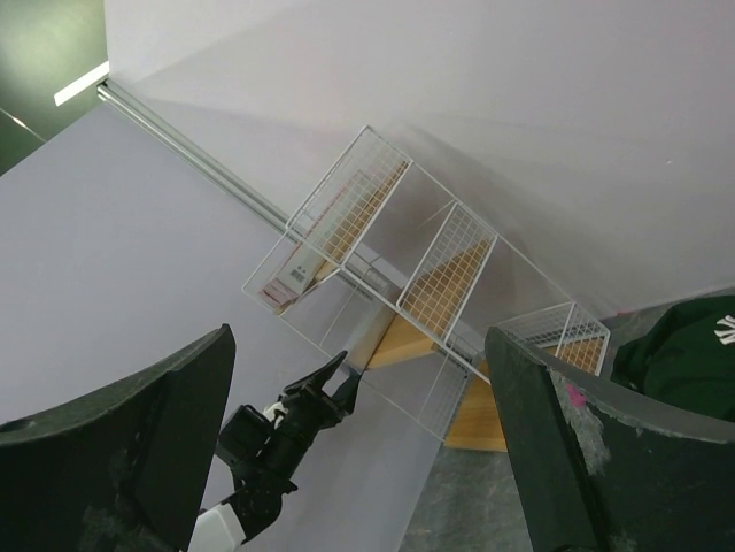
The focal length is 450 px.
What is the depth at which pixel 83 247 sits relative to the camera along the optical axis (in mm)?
782

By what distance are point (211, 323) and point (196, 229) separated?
19.0 cm

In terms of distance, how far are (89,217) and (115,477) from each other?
2.836 ft

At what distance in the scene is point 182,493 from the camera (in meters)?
0.106

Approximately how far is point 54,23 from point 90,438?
2889 mm

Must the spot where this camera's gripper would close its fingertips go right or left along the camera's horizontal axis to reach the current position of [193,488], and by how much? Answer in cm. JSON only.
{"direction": "left", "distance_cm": 4.2}

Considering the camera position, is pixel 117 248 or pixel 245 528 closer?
pixel 245 528

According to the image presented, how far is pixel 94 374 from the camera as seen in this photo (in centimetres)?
73.0

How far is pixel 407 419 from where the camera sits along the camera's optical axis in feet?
3.041

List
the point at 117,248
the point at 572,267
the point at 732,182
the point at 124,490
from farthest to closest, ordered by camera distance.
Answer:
the point at 117,248 > the point at 572,267 > the point at 732,182 > the point at 124,490

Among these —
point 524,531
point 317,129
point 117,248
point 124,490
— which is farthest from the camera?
point 117,248

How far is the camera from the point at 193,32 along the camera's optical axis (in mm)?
685

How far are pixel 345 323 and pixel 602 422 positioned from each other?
86.5cm

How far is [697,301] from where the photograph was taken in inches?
19.57

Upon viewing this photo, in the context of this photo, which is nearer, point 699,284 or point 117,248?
point 699,284

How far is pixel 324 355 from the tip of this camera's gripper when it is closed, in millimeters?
771

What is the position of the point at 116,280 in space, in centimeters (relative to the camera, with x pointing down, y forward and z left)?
(0.5, 78.7, 44.0)

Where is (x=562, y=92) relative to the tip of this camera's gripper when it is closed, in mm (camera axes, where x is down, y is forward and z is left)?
(-221, 335, -216)

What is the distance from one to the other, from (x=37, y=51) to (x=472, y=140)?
8.505 ft

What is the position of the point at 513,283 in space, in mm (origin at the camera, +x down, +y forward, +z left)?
(11, 764, -253)

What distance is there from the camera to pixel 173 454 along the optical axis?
102 millimetres

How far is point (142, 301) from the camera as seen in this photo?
0.794 metres

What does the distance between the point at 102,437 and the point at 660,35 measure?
0.516 meters

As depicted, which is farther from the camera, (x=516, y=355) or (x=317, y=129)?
(x=317, y=129)

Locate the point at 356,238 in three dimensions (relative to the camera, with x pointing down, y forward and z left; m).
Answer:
(-0.046, 0.545, 0.011)

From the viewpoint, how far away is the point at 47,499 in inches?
2.40

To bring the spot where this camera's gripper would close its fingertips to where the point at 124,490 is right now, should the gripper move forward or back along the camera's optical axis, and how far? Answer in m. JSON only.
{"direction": "back", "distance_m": 0.068}
